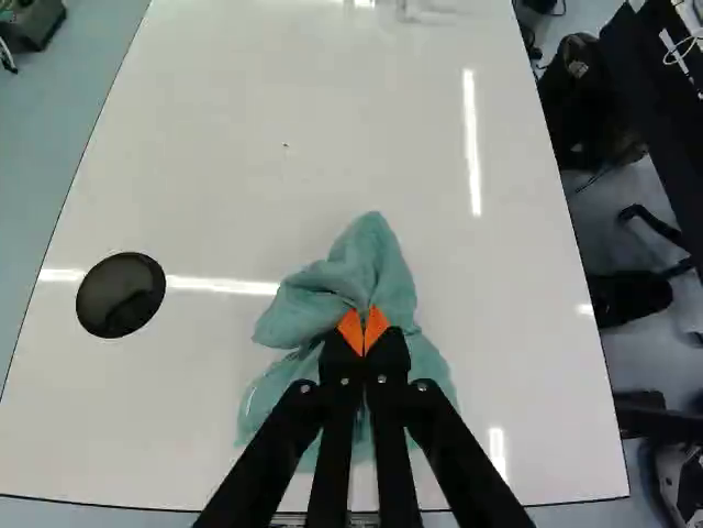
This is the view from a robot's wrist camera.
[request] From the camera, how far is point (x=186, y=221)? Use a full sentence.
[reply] The range from the camera to point (x=186, y=221) is 11.6 in.
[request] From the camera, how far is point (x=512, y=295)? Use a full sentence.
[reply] The range from the camera to point (x=512, y=295) is 11.3 in.
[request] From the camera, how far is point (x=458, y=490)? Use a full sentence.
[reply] The range from the camera to point (x=458, y=490) is 3.6 in.
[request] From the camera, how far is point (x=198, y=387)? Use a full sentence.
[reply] The range from the camera to point (x=198, y=387) is 9.6 in.
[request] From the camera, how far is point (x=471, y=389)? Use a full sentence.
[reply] The range from the camera to point (x=471, y=389) is 10.1 in.
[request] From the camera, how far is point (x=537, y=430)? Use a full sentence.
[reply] The range from the camera to point (x=537, y=430) is 9.8 in.
